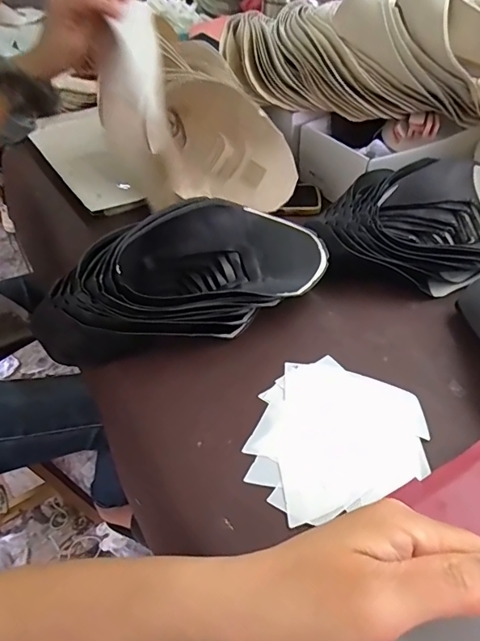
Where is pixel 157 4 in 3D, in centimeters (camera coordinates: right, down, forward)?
(-18.4, -70.8, 108.0)

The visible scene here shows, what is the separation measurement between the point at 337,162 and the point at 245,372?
421 millimetres

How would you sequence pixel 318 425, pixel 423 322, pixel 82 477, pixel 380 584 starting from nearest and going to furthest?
pixel 380 584 → pixel 318 425 → pixel 423 322 → pixel 82 477

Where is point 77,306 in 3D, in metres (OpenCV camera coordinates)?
(-0.166, -0.013, 0.470)

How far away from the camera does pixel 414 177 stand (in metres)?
0.576

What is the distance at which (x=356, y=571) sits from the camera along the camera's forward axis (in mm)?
153

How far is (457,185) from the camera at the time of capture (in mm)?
613

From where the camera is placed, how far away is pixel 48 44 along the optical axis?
20.31 inches

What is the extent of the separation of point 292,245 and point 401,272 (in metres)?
0.135

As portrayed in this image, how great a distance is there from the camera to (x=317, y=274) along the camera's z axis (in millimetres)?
541

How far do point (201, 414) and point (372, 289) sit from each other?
275 millimetres

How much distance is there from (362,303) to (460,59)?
0.314 m

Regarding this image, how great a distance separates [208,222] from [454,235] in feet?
1.123

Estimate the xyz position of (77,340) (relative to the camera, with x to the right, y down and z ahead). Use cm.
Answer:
(-17.2, 2.2, 48.6)

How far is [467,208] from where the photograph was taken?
2.060ft

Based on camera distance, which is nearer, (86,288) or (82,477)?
(86,288)

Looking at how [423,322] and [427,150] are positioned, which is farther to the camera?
[427,150]

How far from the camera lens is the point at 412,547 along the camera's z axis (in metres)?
0.161

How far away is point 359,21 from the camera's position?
0.608 metres

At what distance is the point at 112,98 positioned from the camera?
58.7 centimetres

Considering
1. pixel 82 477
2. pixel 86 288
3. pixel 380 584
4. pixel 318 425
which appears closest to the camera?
pixel 380 584

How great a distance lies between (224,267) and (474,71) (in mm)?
393

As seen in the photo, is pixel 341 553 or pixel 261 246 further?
pixel 261 246
